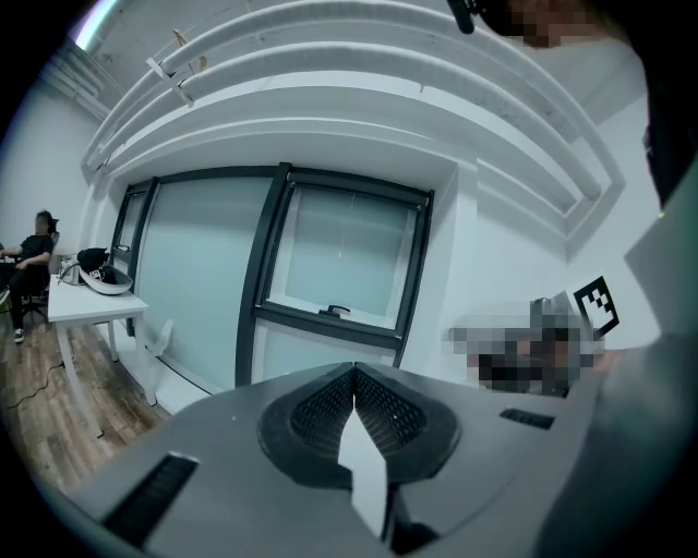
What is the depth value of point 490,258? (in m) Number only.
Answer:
0.609
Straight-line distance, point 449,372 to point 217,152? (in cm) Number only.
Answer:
174.0
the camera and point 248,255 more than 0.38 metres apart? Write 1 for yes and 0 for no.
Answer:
1
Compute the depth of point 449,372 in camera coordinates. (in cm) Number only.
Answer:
57.8
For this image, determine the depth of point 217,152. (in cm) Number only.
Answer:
70.7
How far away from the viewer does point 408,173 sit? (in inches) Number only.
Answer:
29.6
